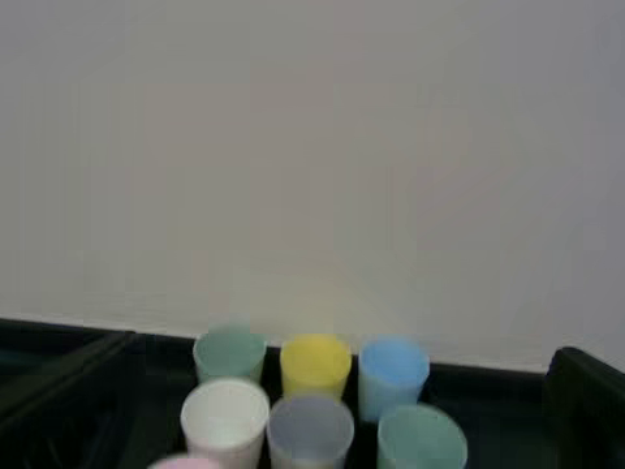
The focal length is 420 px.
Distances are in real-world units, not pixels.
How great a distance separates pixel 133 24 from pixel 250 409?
14.77 inches

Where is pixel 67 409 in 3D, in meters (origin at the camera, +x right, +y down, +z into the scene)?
(-0.042, 0.030, 0.072)

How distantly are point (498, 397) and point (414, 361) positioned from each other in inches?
5.46

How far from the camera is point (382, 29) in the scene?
0.384 meters

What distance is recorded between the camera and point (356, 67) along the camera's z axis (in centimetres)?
39.6

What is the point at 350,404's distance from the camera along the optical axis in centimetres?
46.6

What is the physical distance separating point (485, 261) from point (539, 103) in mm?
168

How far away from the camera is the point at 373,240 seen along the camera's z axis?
451 mm

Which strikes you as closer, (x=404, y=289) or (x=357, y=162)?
(x=357, y=162)

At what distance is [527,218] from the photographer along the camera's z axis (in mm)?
437

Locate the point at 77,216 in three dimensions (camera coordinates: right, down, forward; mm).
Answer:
(-262, -20, 475)

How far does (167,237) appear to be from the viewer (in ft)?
1.558

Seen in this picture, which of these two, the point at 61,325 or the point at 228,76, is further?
the point at 61,325

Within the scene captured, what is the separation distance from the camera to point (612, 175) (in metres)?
0.418

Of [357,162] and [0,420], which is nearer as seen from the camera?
[0,420]

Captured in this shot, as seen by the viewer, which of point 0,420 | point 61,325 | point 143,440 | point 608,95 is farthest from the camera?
point 61,325

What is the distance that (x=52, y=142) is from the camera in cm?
44.6

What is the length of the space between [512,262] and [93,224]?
1.532ft

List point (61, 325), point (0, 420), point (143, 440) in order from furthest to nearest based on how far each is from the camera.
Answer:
1. point (61, 325)
2. point (143, 440)
3. point (0, 420)

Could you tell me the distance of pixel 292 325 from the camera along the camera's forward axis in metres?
0.500

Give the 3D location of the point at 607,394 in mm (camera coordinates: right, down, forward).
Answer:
(54, 29, 75)

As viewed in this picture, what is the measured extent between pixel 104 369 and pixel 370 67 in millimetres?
374

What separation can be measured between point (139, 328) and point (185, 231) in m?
0.153
